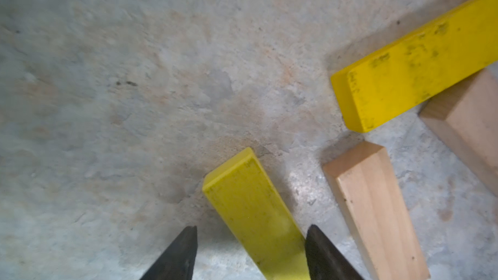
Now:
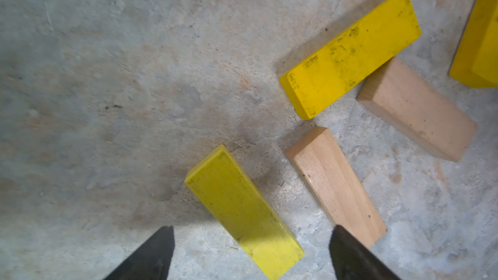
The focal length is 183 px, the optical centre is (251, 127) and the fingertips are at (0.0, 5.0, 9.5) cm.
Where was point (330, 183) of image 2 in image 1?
[374, 213]
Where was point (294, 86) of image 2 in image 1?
[353, 89]
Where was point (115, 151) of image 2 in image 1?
[123, 138]
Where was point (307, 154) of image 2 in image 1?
[354, 176]
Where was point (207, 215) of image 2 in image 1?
[220, 226]
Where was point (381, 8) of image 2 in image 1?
[481, 2]
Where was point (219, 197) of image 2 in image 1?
[241, 212]
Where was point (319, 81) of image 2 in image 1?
[385, 87]
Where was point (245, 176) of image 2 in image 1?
[275, 190]
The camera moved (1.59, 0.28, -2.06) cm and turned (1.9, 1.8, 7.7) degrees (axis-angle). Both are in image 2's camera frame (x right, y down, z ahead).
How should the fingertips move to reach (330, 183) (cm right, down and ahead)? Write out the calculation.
Match in image 1: (374, 213)
Lens distortion: small
Without the rotation = (374, 213) rotated by (-1.9, -1.8, -7.7) degrees = (378, 202)
Disparity in x = 378 - 330 = 48 px
Pixels from centre = 378 - 251 = 127 px
Depth = (focal length * move right - pixels from centre * move ahead) / disparity = (183 * 1.59 - 127 * (-2.06)) / 48 = (290.97 - (-261.62)) / 48 = 552.59 / 48 = 11.5 cm
Right of the camera ~ 4.9 cm
Down from the camera ~ 3.3 cm
Offset = (right, down, depth) - fingertips = (4.9, 3.3, 11.5) - (0.0, 5.0, 9.5) = (4.9, -1.7, 2.0) cm
If I closed now, would that point be between the fingertips? no
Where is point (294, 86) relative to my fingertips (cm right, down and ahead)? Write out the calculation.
Match in image 1: (353, 89)
Lens distortion: small
Without the rotation = (353, 89) rotated by (-1.9, -1.8, -7.7) degrees = (339, 83)
Disparity in x = 339 - 294 = 45 px
Pixels from centre = 339 - 251 = 88 px
Depth = (focal length * move right - pixels from centre * move ahead) / disparity = (183 * 1.59 - 88 * (-2.06)) / 45 = (290.97 - (-181.28)) / 45 = 472.25 / 45 = 10.5 cm
Right of the camera ~ 2.5 cm
Down from the camera ~ -2.2 cm
Offset = (right, down, depth) - fingertips = (2.5, -2.2, 10.5) - (0.0, 5.0, 9.5) = (2.5, -7.2, 1.0) cm
If I closed now, would that point be between the fingertips? no
